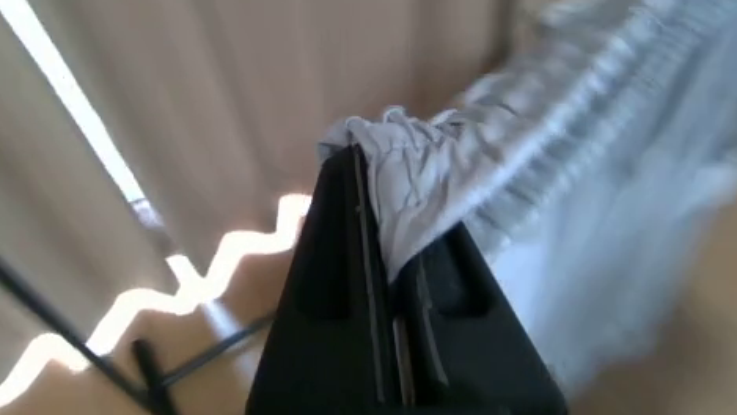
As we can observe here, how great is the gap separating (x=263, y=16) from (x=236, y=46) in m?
0.066

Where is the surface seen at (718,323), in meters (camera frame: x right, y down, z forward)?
(0.677, 0.223, 1.052)

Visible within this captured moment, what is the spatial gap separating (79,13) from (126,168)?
0.905 ft

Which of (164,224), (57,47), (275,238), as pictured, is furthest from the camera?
(275,238)

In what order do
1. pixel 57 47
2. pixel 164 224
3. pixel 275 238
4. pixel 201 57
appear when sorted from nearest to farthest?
1. pixel 57 47
2. pixel 201 57
3. pixel 164 224
4. pixel 275 238

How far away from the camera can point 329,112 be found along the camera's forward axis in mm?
1050

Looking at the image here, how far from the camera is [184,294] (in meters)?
1.118

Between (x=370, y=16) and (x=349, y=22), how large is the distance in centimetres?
4.5

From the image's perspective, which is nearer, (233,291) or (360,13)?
(360,13)

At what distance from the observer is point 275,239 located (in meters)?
1.176

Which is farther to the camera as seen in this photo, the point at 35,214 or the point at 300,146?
the point at 300,146

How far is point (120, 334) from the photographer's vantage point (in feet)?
3.540

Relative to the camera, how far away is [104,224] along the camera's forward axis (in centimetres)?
89.9

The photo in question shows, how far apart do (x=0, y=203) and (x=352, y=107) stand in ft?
2.157

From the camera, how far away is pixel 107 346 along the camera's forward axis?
3.509 feet

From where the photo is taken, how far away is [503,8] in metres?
1.152

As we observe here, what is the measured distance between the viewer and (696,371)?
0.999 m

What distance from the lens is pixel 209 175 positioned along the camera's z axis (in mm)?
969

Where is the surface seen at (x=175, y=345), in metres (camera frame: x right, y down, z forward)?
(-0.410, 0.288, 1.068)

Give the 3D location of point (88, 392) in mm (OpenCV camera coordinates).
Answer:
(-582, 383, 1041)

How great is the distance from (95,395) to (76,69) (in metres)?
0.689

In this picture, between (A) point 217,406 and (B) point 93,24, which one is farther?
(A) point 217,406

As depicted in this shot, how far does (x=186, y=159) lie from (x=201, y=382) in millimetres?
450
